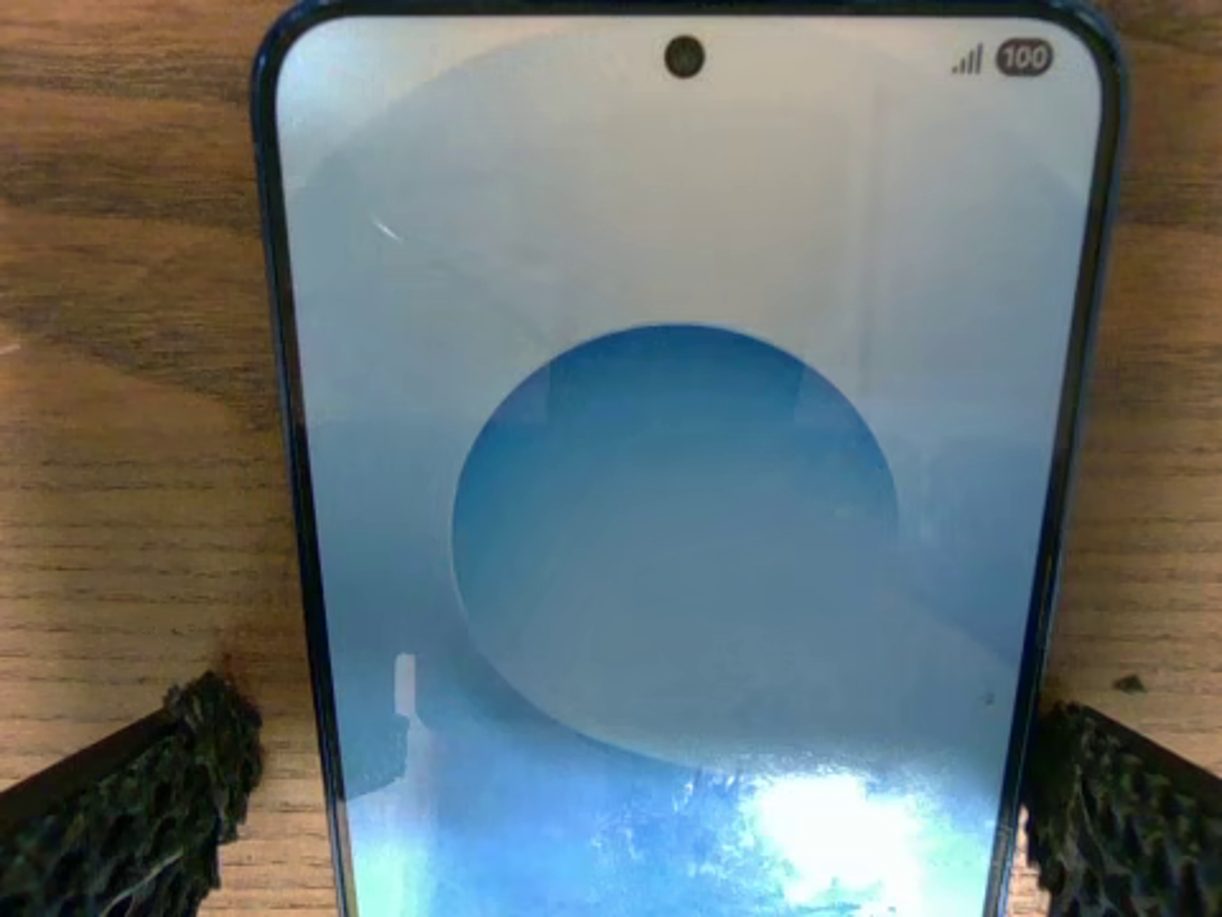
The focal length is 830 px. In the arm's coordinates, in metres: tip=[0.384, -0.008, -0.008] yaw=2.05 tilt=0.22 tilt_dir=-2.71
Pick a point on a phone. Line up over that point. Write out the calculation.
Phone: at (686, 240)
Going straight down, the gripper lands at: (629, 752)
Offset right in the image ≈ 0.004 m
Offset up in the image ≈ 0.056 m
Image right, in the arm's axes = (cos(yaw), sin(yaw)) = (cos(2.05), sin(2.05)) = (-0.461, 0.887)
Image up, in the arm's axes = (-sin(yaw), cos(yaw)) = (-0.887, -0.461)
Move = offset right · image right + offset up · image up = 0.004 · (-0.461, 0.887) + 0.056 · (-0.887, -0.461) = (-0.052, -0.022) m
Target = tip + move = (0.384, -0.008) + (-0.052, -0.022) = (0.332, -0.030) m
Length of the move = √((-0.052)² + (-0.022)²) = 0.056 m
Lined up before the move (within 0.02 m)? 0.056 ≥ 0.02, so no
